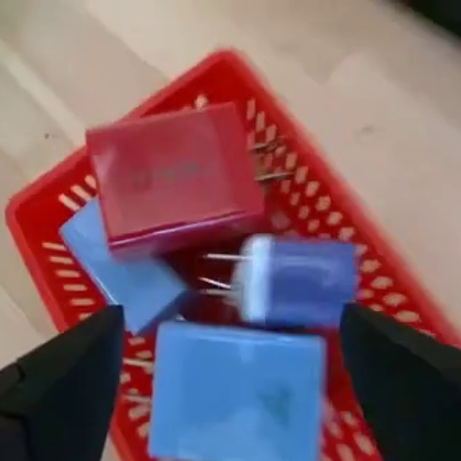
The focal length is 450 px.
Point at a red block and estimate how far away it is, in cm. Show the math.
Pixel: (170, 175)
Opposite edges: (99, 197), (254, 161)
Size in pixels = √((254 − 99)² + (197 − 161)²) = 159 px
Real size ≈ 5.5 cm
Depth = focal length × real size / size in pixels = 450 × 5.5 / 159 = 15.6 cm
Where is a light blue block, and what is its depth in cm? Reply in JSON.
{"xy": [239, 396], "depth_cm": 14.5}
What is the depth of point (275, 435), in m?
0.14
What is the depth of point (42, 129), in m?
0.26
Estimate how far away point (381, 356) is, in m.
0.09
